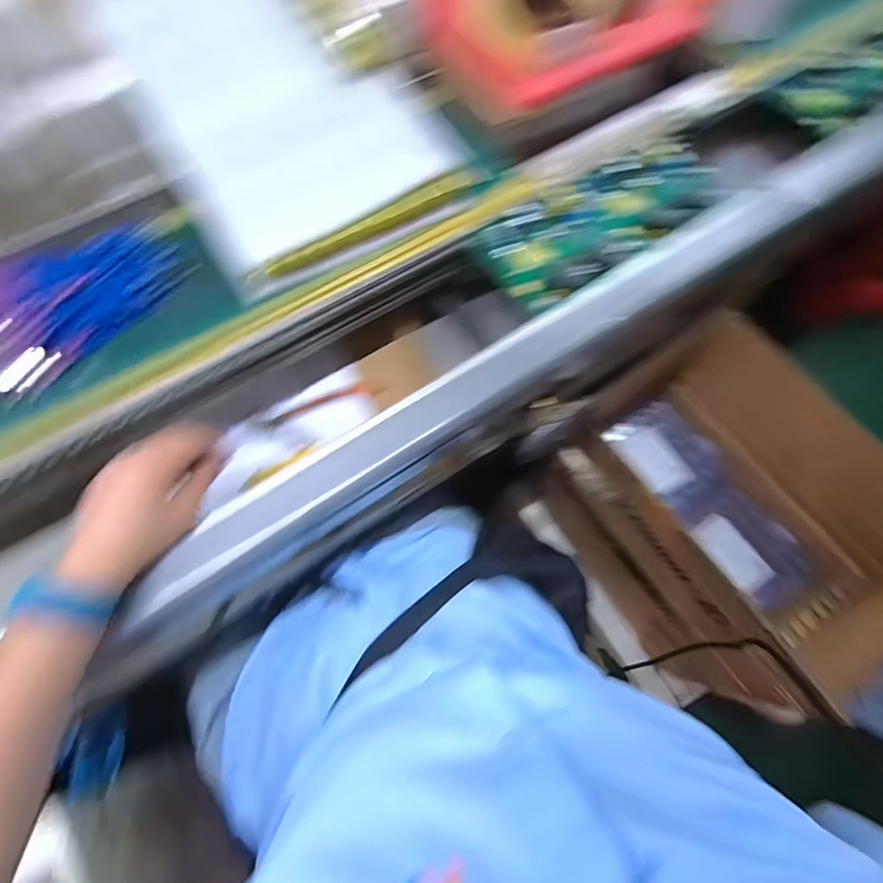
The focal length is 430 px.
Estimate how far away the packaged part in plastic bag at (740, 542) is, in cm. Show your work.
Edge pixels: (711, 499), (797, 597)
True span ≈ 19.9 cm
Span in the image = √((797 - 711)² + (597 - 499)²) = 130 px
Depth = focal length × true span / span in the image = 430 × 19.9 / 130 = 65.8 cm
